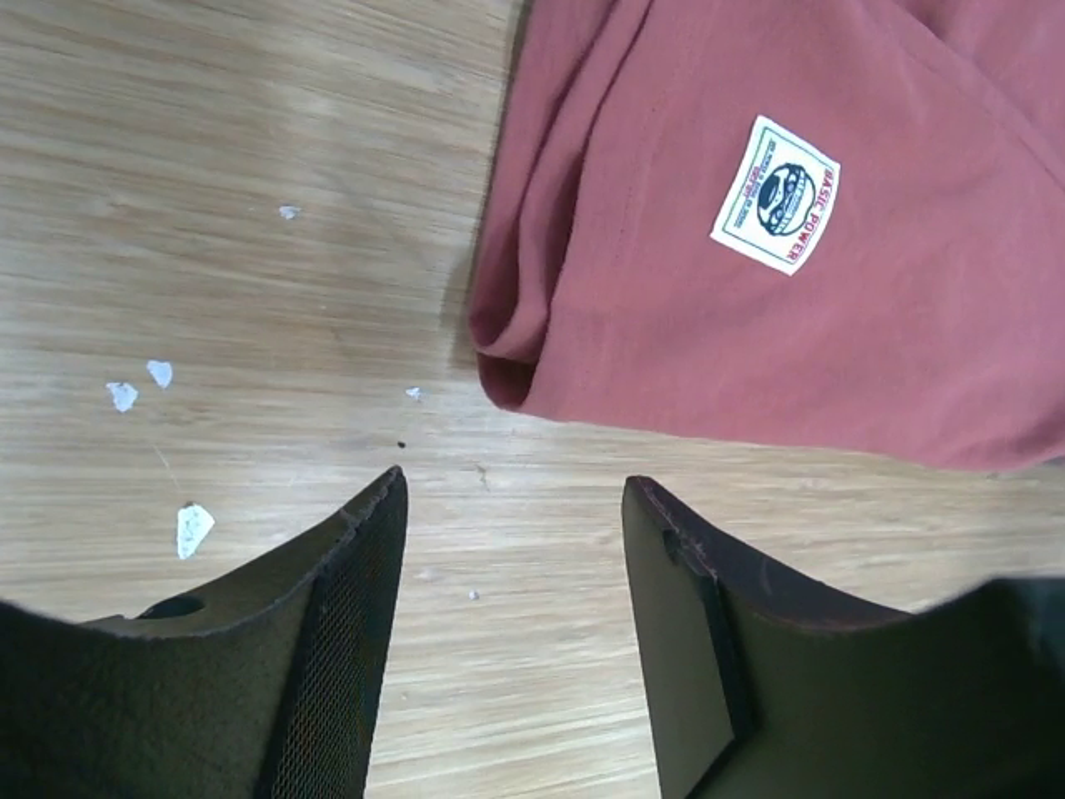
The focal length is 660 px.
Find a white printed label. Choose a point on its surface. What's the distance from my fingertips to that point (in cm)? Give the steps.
Where the fingertips would meet: pixel (519, 483), depth ≈ 14.9 cm
White printed label: pixel (774, 215), depth ≈ 21.8 cm
Ahead = object depth − fingertip depth = 21.8 − 14.9 = 6.9 cm
Right of the fingertips ≈ 8.4 cm
Down from the fingertips ≈ -8.1 cm
Straight-line distance = √(ahead² + right² + down²) = √(6.9² + 8.4² + (-8.1)²) = 13.6 cm
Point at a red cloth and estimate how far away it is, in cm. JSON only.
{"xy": [911, 342], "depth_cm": 27.7}
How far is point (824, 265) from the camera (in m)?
0.242
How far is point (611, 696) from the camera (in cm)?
26.9
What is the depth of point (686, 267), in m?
0.215
